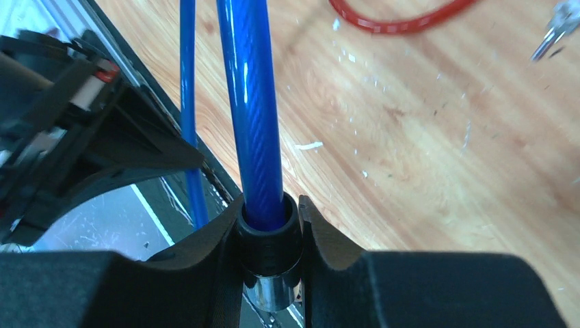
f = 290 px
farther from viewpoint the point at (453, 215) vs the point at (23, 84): The point at (453, 215).
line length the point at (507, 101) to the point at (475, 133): 37 mm.
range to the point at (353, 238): 332 mm.
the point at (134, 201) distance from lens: 474 mm.
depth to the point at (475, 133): 275 mm.
